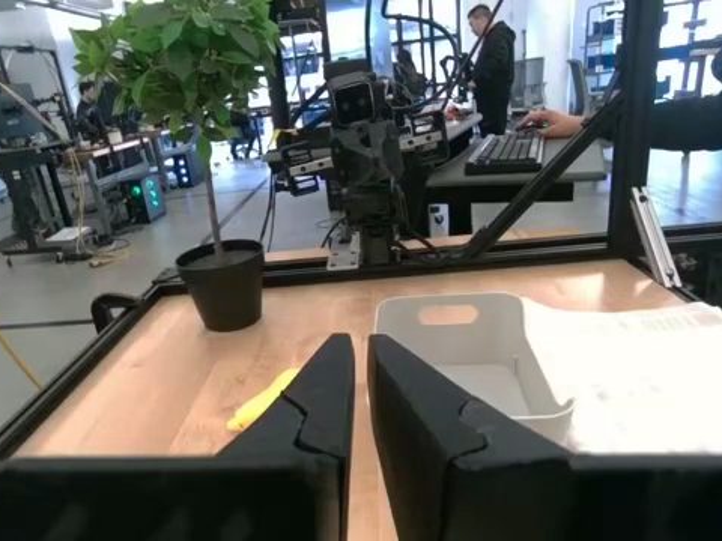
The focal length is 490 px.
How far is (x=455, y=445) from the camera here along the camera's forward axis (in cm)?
6.2

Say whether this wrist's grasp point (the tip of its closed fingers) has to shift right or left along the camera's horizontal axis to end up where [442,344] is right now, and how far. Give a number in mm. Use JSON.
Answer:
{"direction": "right", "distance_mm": 81}

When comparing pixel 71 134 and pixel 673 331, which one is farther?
pixel 71 134

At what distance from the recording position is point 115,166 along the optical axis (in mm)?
4251

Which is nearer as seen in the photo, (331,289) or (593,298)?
(593,298)

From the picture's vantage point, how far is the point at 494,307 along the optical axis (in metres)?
0.480

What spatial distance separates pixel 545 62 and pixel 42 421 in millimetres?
4878

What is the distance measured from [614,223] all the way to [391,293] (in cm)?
34.1

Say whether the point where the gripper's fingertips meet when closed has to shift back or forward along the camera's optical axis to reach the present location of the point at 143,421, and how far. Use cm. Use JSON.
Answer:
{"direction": "forward", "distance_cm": 35.7}

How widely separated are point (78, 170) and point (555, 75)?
414.2cm

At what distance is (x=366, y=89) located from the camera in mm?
538

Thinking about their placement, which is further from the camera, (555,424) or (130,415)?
(130,415)

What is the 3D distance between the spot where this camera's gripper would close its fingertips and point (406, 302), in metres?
0.382

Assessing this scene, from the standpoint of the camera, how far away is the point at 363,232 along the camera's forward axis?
766 mm

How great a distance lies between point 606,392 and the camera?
423 millimetres

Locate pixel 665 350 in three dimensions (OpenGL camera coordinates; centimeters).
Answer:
(29.0, -7.7, -48.9)

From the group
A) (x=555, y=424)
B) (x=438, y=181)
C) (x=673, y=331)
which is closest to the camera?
(x=555, y=424)

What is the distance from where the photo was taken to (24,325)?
8.686 ft

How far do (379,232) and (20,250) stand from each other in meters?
4.285

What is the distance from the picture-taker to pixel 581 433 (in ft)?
1.226

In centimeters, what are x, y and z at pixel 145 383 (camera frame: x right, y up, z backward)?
(-24.6, -12.9, -53.2)

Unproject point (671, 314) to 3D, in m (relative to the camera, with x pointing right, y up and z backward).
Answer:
(0.336, -0.049, -0.558)

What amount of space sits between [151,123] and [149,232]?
4.086 meters

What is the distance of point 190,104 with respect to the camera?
20.71 inches

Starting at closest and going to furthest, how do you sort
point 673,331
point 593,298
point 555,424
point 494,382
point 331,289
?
point 555,424 → point 494,382 → point 673,331 → point 593,298 → point 331,289

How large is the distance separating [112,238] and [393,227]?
12.621 feet

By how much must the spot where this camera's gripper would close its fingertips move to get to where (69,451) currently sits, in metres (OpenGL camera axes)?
(-0.275, -0.151, -0.323)
